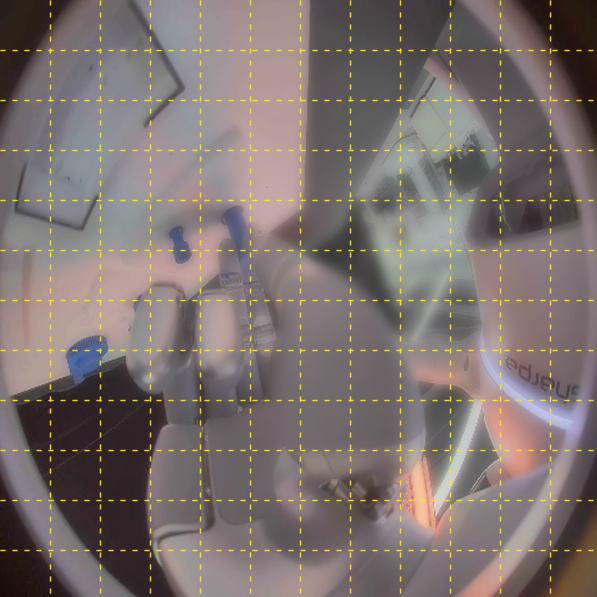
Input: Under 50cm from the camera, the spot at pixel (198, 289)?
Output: Yes
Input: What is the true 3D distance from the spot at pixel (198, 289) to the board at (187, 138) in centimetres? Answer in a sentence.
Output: Going straight from the spot at pixel (198, 289) to the board at (187, 138) covers 21.0cm.
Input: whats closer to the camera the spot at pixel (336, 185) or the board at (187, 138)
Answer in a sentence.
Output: Looking at the spot at pixel (336, 185) and the board at (187, 138), the camera sits closer to the board at (187, 138).
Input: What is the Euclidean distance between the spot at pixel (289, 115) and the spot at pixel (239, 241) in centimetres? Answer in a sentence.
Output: Measured point to point, the spot at pixel (289, 115) and the spot at pixel (239, 241) are 8.4cm apart.
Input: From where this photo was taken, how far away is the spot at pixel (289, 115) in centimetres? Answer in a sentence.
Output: From the lens, the spot at pixel (289, 115) is about 8.7cm away.
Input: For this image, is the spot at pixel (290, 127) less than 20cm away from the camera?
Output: Yes
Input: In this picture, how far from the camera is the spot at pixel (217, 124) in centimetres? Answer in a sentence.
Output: As far as I can tell, the spot at pixel (217, 124) is 6.6cm from the camera.
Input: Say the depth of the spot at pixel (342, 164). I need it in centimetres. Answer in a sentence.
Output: Looking through the camera, the spot at pixel (342, 164) is about 18.8cm away.
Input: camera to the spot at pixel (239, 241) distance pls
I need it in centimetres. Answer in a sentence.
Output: Measured from the camera, the spot at pixel (239, 241) is 12.8cm away.
